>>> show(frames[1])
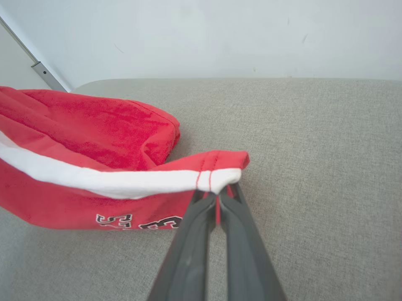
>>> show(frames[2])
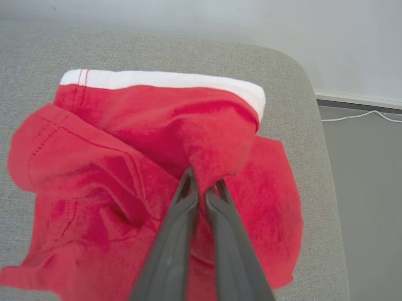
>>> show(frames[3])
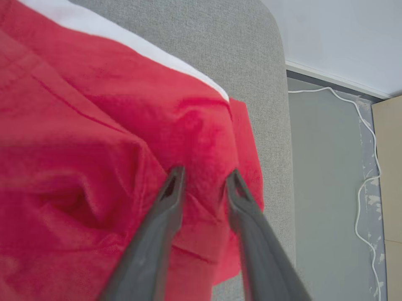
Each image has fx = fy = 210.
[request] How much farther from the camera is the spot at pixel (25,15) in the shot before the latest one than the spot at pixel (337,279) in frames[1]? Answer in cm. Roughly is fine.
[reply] 27 centimeters
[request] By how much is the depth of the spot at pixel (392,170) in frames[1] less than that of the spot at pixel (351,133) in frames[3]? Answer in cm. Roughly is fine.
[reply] 50 centimeters
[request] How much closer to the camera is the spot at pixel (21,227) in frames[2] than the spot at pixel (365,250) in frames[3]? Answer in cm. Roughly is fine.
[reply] 43 centimeters
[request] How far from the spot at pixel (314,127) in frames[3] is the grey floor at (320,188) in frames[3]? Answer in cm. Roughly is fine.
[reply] About 19 centimeters
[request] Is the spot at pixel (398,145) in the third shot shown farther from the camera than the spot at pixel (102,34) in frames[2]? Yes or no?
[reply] Yes
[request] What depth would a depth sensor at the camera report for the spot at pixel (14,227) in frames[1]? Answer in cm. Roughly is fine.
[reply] About 29 centimeters
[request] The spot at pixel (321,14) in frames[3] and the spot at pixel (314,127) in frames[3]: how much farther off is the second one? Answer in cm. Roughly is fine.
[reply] About 21 centimeters
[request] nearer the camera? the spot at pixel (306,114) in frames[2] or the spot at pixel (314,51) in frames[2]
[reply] The spot at pixel (306,114) in frames[2]
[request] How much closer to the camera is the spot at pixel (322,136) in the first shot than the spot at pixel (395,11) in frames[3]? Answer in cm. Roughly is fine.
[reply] 17 centimeters
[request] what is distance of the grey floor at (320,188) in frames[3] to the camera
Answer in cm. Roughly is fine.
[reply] About 59 centimeters
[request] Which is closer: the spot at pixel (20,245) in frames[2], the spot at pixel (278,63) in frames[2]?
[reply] The spot at pixel (20,245) in frames[2]
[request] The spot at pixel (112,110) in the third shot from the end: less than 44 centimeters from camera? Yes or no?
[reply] Yes
